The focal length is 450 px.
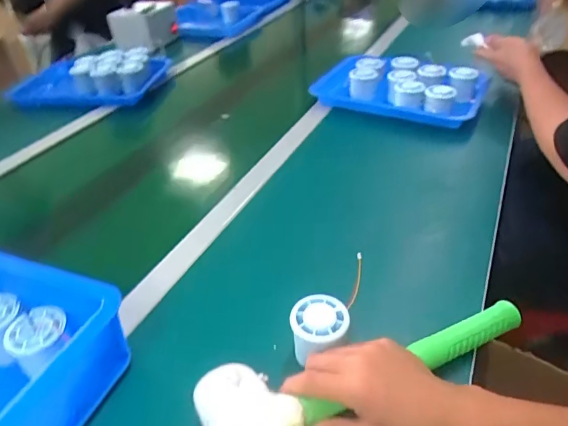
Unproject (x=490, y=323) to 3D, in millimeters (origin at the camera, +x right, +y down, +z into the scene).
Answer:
(211, 113, 465)

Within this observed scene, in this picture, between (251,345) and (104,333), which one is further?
(251,345)

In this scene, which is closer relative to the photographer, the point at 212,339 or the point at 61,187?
the point at 212,339

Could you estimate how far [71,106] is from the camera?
1095mm

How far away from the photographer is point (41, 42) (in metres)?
1.910

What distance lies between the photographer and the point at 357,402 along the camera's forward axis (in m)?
0.375

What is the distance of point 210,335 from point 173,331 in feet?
0.508

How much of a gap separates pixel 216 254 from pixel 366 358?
35.3cm

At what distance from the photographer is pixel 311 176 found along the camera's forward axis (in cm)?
85.8

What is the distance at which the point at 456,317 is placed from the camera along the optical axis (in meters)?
1.028

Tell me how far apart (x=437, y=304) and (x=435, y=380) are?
667 mm

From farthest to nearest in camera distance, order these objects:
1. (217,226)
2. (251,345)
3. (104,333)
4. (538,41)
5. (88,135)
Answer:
(88,135) > (538,41) > (251,345) > (217,226) > (104,333)

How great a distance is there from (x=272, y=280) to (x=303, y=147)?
26.1 cm

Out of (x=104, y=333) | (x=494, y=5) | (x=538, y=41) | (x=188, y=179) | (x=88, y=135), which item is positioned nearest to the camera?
(x=104, y=333)

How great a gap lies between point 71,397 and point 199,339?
0.321 m

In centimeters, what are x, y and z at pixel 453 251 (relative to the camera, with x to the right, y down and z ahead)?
(36.2, 8.2, 97.3)

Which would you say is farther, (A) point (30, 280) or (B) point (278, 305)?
(B) point (278, 305)

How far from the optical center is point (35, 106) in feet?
3.502

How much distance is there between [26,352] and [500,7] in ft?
5.973

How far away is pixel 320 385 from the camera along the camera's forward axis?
0.382 m

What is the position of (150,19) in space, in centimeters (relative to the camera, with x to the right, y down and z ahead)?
(-36.3, -52.5, 123.6)

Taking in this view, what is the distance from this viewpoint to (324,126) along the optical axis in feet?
3.025

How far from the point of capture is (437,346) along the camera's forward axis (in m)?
0.441
